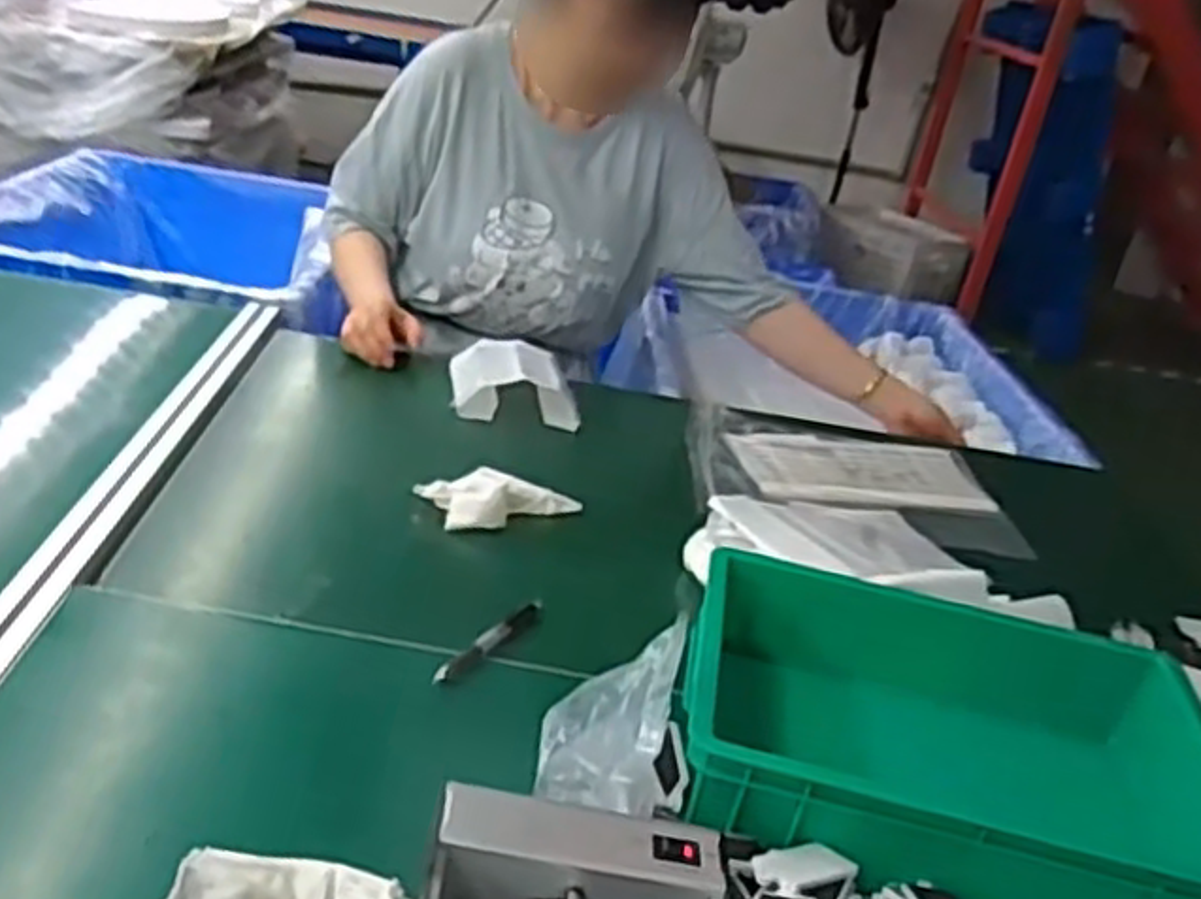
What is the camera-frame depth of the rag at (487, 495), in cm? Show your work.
Opposite edges: (412, 490), (582, 507)
Physical size across the view: about 15.1 cm
Apparent size = sqrt((582 - 412)^2 + (507 - 490)^2) = 171 px
Focal length: about 1170 px
Depth = focal length * physical size / apparent size = 1170 * 15.1 / 171 = 103.3 cm
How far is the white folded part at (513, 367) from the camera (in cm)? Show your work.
Opposite edges: (449, 375), (570, 389)
Physical size across the view: about 13.3 cm
Apparent size = sqrt((570 - 449)^2 + (389 - 375)^2) = 122 px
Depth = focal length * physical size / apparent size = 1170 * 13.3 / 122 = 127.5 cm
